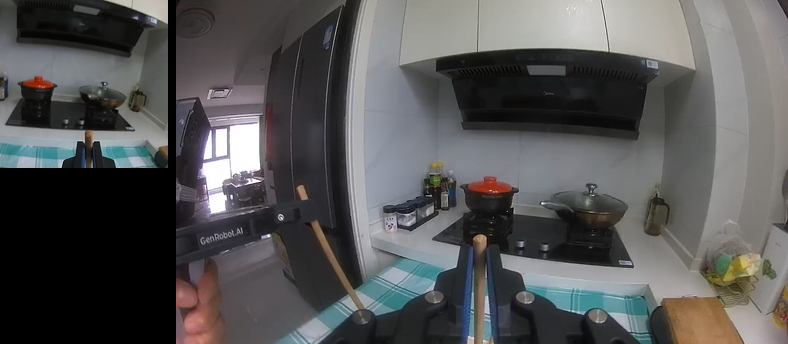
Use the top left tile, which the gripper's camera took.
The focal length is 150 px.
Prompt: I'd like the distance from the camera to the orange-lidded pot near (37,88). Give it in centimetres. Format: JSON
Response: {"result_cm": 80.2}

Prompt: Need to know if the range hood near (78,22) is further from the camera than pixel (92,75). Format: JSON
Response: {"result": false}

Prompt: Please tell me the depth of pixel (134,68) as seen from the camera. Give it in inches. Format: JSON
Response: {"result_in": 49.8}

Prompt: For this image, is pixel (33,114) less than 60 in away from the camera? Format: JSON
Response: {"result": true}

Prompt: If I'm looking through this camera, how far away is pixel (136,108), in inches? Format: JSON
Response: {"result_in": 46.9}

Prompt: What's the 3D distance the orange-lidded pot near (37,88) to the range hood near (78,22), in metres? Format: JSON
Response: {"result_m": 0.499}

